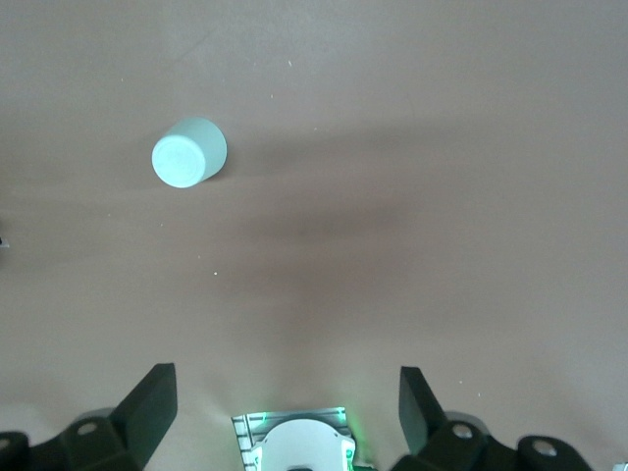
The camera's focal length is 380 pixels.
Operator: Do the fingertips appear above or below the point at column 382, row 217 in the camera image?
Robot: In the camera image, the fingertips are below the point at column 382, row 217.
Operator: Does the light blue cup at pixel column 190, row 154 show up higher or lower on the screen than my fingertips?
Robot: In the camera image, the light blue cup at pixel column 190, row 154 appears higher than the fingertips.
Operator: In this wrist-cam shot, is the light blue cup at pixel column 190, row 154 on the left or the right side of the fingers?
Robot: To line up with the light blue cup at pixel column 190, row 154, the gripper must shift left.
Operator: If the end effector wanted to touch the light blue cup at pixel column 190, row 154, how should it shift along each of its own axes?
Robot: Measured from the fingertips in the tool frame, the light blue cup at pixel column 190, row 154 lies 4.6 inches to the left, 4.6 inches up and 9.7 inches forward.
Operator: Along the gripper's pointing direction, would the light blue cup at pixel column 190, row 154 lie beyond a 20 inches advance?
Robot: no
